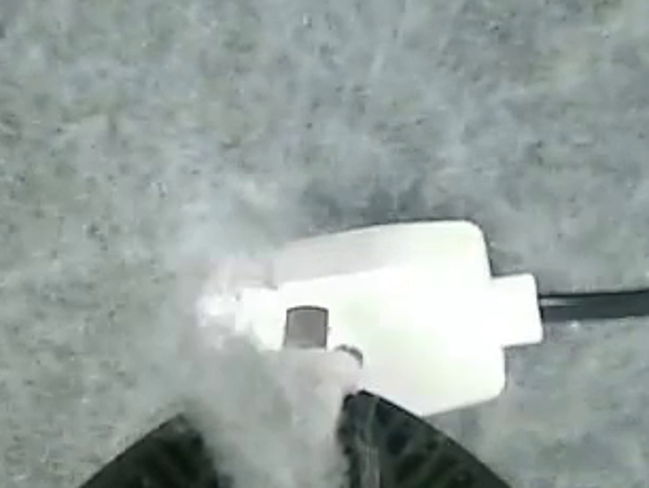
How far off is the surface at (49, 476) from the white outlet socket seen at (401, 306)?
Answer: 90 mm
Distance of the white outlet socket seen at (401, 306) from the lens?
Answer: 156 mm
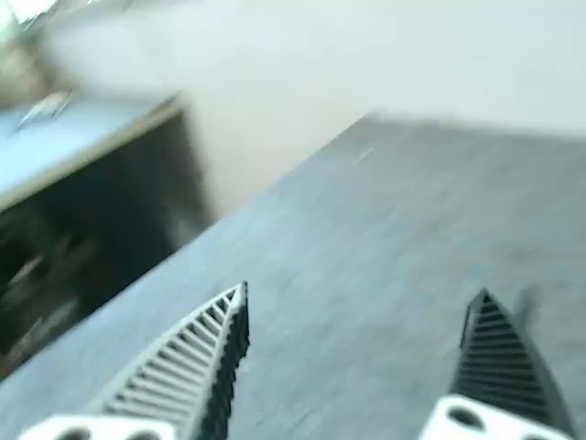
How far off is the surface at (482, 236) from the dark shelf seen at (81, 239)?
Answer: 1492 mm
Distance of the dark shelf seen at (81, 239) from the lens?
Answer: 1524 mm
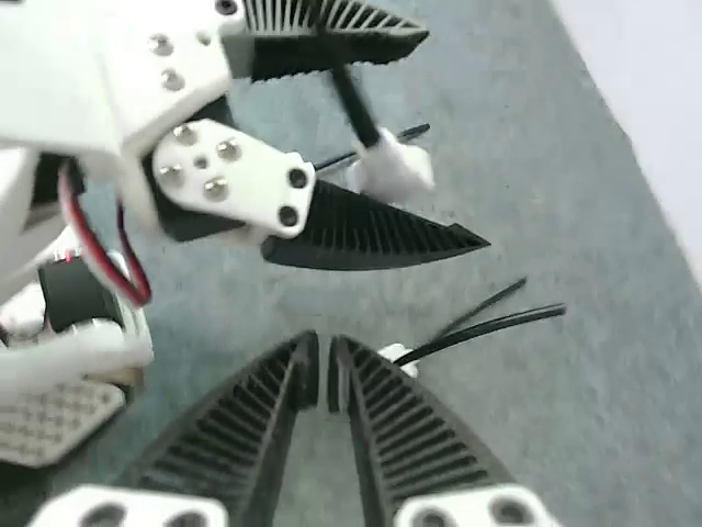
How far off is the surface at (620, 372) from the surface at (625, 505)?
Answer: 104 mm
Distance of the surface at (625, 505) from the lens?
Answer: 378 mm
